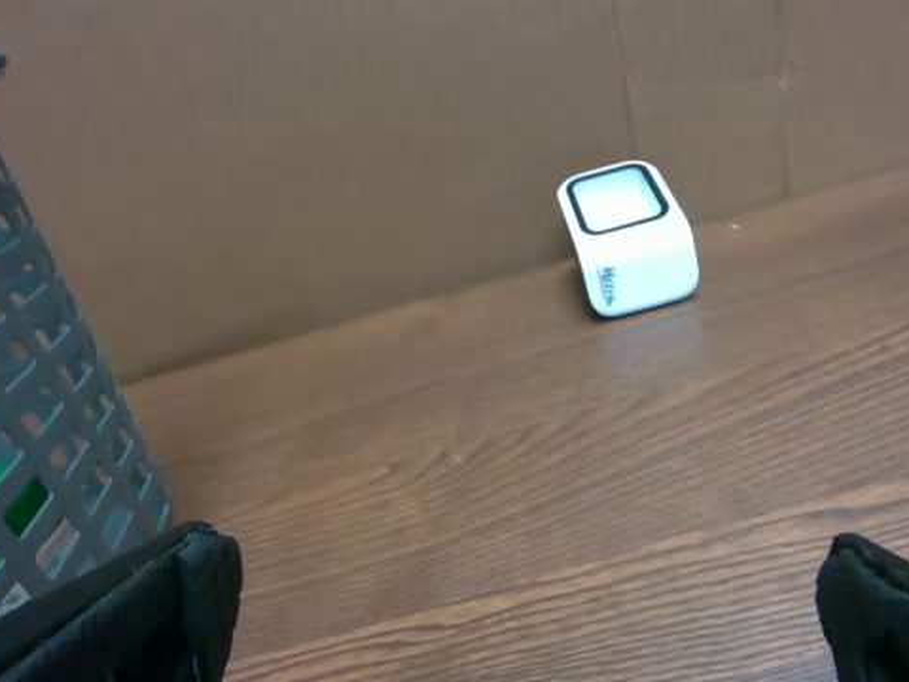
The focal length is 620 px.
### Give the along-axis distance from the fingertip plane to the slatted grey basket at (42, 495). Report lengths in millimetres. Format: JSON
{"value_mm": 129}

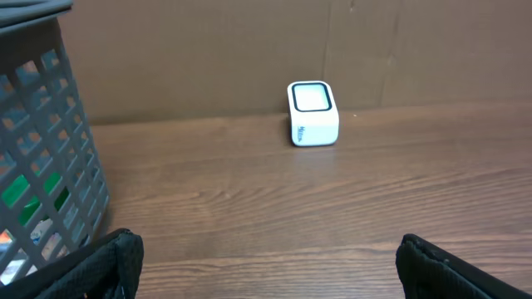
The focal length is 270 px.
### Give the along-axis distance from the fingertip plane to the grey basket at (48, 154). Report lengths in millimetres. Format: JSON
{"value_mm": 151}

